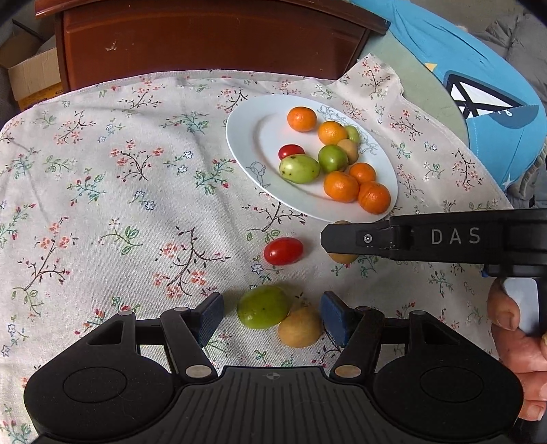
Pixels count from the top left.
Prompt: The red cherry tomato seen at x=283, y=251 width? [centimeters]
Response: 2.0cm

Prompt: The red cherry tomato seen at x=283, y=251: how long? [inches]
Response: 1.2in

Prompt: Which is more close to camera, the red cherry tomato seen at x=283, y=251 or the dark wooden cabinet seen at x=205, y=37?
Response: the red cherry tomato

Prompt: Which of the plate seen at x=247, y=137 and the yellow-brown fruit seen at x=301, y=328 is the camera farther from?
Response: the plate

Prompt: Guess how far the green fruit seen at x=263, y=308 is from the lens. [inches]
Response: 6.0in

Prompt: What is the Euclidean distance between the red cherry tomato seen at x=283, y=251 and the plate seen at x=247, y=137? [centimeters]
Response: 13.1cm

